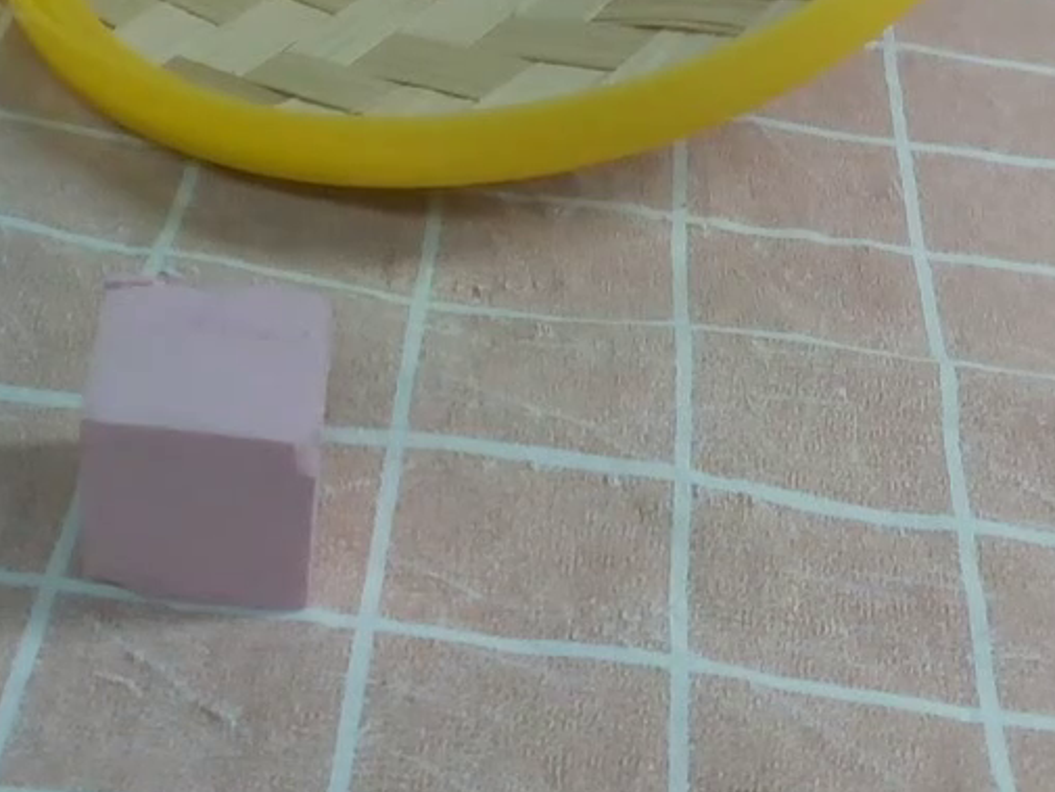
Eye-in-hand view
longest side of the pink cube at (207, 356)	4.7 cm
